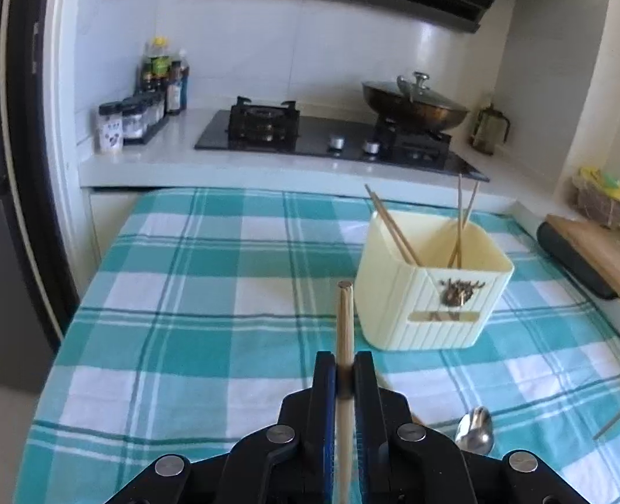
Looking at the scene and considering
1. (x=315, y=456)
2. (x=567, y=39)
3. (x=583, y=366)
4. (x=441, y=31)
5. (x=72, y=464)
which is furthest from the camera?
(x=441, y=31)

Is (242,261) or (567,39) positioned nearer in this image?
(242,261)

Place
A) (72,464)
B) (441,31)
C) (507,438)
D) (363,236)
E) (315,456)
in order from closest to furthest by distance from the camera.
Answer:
(315,456), (72,464), (507,438), (363,236), (441,31)

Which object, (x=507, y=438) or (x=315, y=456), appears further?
(x=507, y=438)

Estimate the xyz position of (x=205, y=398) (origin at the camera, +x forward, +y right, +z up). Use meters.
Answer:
(0.324, -0.106, -0.142)

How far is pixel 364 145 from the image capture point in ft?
2.783

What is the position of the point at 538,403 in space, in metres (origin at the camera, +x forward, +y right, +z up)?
(0.350, 0.279, -0.185)

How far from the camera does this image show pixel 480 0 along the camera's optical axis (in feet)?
2.843

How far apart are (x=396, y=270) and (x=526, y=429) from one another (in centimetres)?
24.4

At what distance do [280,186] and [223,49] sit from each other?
0.666 meters

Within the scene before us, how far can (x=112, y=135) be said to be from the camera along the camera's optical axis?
26.08 inches

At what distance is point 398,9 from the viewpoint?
939mm

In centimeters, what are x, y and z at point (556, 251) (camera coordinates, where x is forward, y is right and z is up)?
(63.6, 52.0, 0.8)

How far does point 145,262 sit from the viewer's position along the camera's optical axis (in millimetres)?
491

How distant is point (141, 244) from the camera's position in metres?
0.526

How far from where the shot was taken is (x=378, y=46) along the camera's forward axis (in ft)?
3.556

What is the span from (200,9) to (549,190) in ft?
4.090

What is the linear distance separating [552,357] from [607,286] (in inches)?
9.09

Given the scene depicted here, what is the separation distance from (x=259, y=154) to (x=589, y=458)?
79.8cm

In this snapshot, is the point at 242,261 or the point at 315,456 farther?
the point at 242,261

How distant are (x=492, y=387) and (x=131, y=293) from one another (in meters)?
0.472

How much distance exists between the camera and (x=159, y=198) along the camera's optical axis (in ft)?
2.148

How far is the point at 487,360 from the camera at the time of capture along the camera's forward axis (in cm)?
41.1
